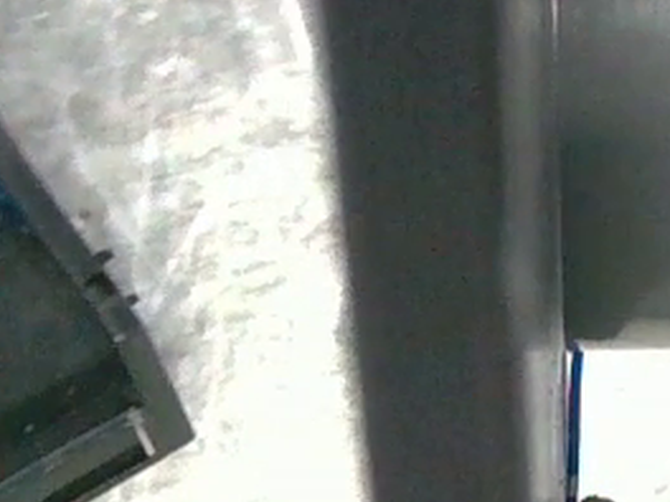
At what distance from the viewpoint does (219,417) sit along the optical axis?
423 millimetres

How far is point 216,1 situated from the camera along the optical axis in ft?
1.45

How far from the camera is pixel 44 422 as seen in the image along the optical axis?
0.40 m

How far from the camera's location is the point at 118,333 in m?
0.34

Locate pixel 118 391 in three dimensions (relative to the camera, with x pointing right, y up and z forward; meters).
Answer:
(-0.070, -0.048, 0.393)

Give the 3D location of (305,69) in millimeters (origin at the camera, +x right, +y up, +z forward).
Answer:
(-9, 69, 448)

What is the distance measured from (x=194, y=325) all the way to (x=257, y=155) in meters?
0.07

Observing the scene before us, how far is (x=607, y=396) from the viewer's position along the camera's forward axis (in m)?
0.46

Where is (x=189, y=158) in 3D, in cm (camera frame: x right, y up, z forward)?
(-5.0, 3.3, 43.2)

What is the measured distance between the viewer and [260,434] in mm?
425

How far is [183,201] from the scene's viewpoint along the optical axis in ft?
1.41

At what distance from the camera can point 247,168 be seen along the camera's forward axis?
436 mm

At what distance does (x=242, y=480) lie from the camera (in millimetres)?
421
